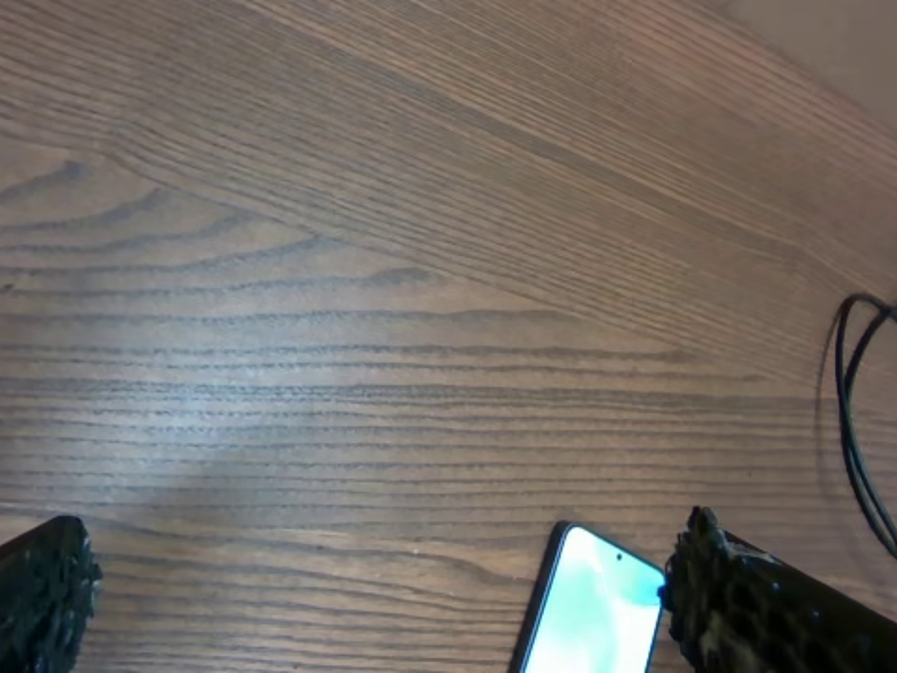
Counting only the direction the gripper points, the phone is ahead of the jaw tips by 0.12 m.
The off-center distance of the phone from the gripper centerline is 0.09 m to the right.
